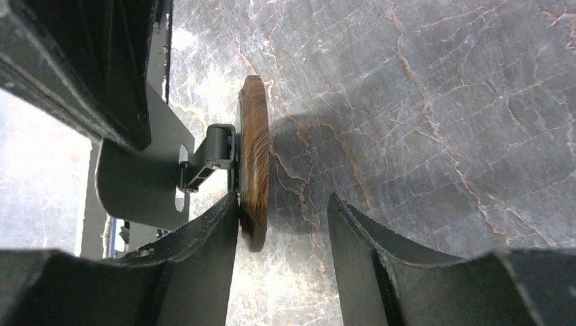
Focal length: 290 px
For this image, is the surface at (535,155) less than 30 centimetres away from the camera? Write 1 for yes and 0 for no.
1

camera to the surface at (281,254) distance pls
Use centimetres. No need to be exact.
19 centimetres.

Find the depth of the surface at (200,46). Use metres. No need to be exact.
0.26 metres.

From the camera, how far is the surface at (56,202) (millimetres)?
337 millimetres.

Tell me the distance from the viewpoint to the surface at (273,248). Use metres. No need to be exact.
0.19 metres.

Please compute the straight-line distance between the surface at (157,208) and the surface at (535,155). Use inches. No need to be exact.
7 inches.

